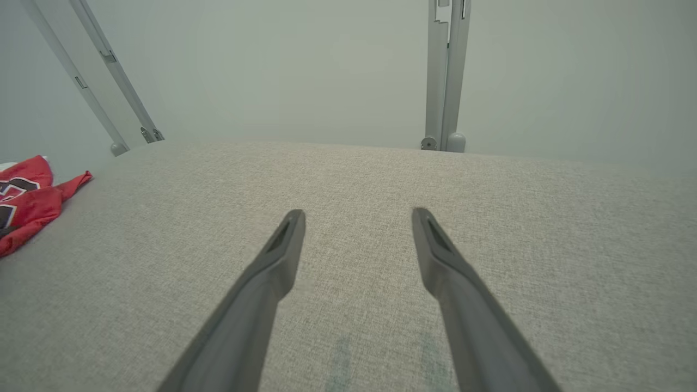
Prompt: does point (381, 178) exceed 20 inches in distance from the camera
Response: no

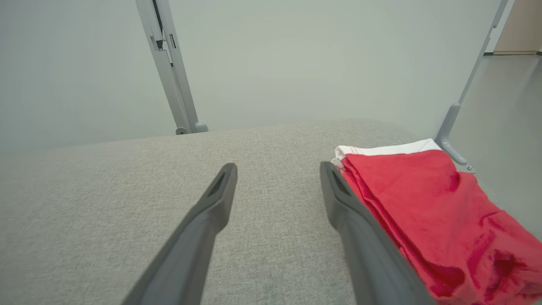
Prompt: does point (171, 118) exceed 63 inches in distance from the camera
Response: no

